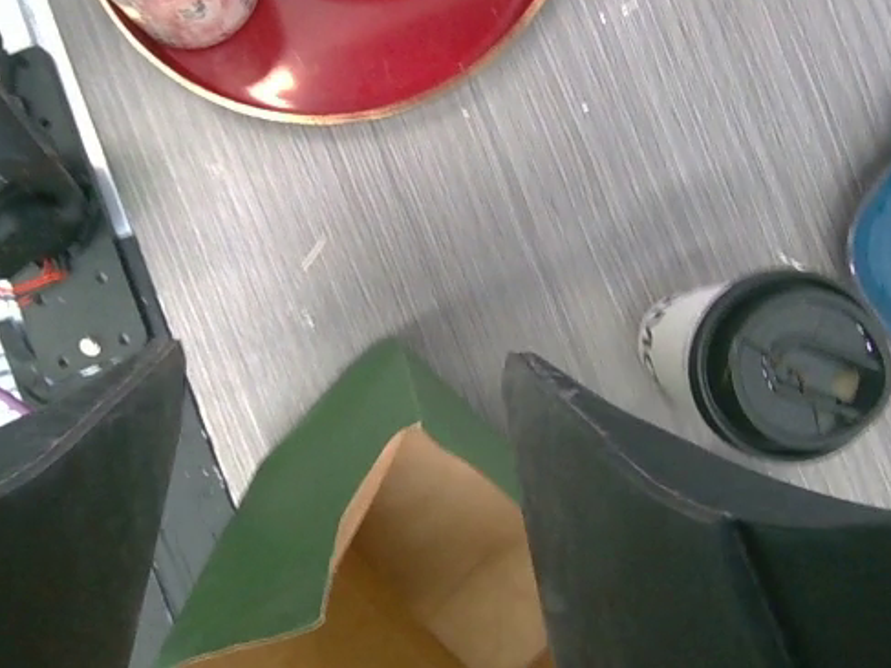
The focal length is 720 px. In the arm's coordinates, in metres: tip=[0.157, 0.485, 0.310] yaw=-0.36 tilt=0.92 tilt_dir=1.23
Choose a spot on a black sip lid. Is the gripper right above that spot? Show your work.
Black sip lid: at (793, 370)
Spot straight below the gripper: (359, 329)
Gap right in the picture ≈ 0.193 m
Gap up in the picture ≈ -0.014 m
Picture right, in the arm's axes = (cos(yaw), sin(yaw)) = (cos(-0.36), sin(-0.36)) = (0.936, -0.352)
Picture up, in the arm's axes = (-sin(yaw), cos(yaw)) = (0.352, 0.936)
Move = gap right · picture right + gap up · picture up = 0.193 · (0.936, -0.352) + (-0.014) · (0.352, 0.936) = (0.176, -0.081) m
Target = tip + move = (0.157, 0.485) + (0.176, -0.081) = (0.333, 0.404) m
Distance to move = √(0.176² + (-0.081)²) = 0.194 m
Lined up (within 0.02 m)? 0.194 ≥ 0.02, so no
